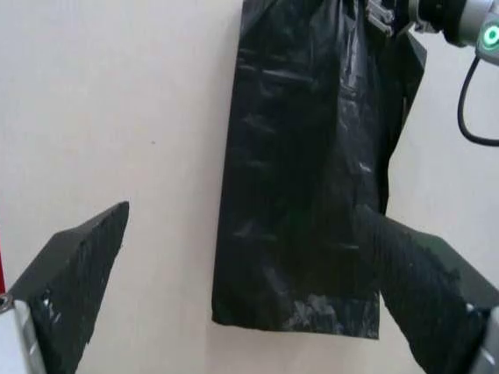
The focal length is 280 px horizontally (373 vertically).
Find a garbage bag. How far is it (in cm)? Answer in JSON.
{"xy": [324, 91], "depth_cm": 46.2}
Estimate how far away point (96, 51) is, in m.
0.457
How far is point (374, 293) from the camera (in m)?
0.520
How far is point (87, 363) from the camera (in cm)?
60.0
